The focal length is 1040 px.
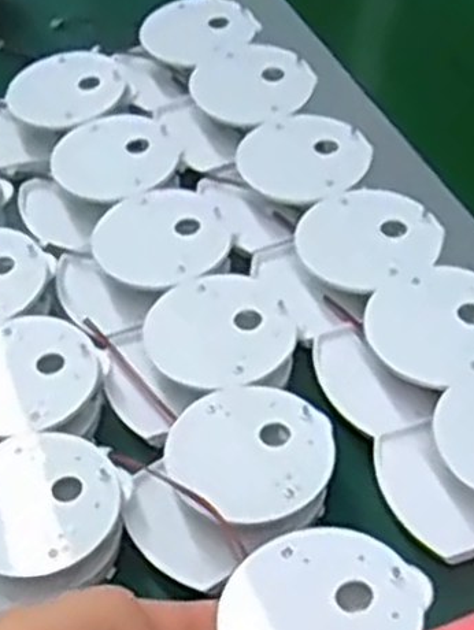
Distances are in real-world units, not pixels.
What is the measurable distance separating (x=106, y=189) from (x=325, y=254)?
11.4 cm

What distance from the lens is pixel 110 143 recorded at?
0.529m

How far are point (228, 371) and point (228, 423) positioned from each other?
1.05 inches

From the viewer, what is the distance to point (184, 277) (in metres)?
0.462

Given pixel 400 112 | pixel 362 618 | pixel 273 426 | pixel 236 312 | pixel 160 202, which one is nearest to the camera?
pixel 362 618

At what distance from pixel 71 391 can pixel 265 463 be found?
0.283 ft

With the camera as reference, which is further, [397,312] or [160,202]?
[160,202]

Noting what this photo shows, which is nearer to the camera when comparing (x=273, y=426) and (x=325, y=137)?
(x=273, y=426)

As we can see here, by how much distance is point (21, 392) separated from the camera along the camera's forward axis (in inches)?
16.55

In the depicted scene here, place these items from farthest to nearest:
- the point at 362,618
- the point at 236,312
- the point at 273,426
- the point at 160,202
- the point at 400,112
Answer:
the point at 400,112 → the point at 160,202 → the point at 236,312 → the point at 273,426 → the point at 362,618

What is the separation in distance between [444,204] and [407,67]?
0.978m

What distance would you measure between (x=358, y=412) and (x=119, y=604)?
0.593 ft

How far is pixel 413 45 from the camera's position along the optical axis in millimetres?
1418

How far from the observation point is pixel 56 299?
0.477 meters

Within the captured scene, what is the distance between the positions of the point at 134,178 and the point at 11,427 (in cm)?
15.6

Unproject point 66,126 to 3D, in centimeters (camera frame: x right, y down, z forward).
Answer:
(-8.7, -9.5, 53.8)

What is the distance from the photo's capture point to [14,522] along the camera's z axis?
0.373m

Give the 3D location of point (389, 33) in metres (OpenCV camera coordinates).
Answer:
(0.200, -0.369, 1.438)

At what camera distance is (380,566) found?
32.8cm

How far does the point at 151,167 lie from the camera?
0.517 meters

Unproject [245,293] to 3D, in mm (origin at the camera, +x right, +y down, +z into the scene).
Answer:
(4, -9, 450)

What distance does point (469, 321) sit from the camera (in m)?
0.432

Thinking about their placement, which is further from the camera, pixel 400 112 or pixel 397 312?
pixel 400 112
